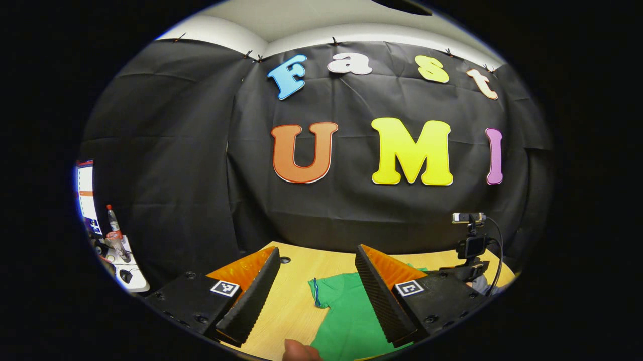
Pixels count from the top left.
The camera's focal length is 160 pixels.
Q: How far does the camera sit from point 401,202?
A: 57.2 cm
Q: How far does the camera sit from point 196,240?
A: 52.7 cm
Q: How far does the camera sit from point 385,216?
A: 59.0 cm
